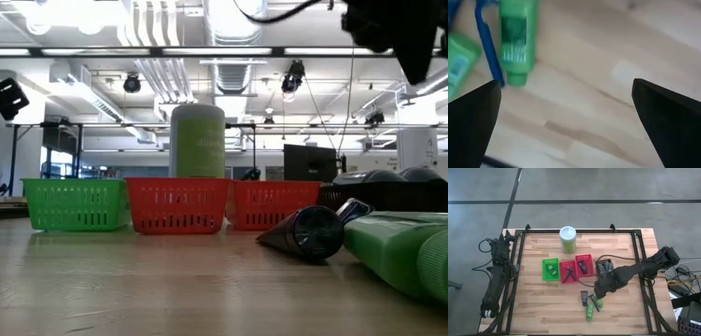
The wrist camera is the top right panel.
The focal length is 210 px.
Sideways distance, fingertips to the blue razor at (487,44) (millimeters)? 79 millimeters left.
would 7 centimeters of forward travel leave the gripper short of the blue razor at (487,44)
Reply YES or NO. YES.
